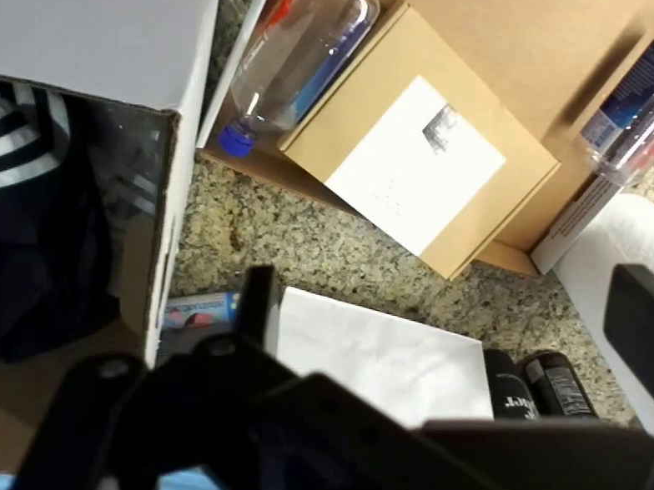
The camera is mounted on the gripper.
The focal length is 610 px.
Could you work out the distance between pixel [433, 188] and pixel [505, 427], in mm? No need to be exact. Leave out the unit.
487

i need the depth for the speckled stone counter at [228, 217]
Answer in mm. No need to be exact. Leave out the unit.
633

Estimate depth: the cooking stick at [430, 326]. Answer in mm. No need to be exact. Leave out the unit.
not in view

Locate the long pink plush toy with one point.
can't see any long pink plush toy

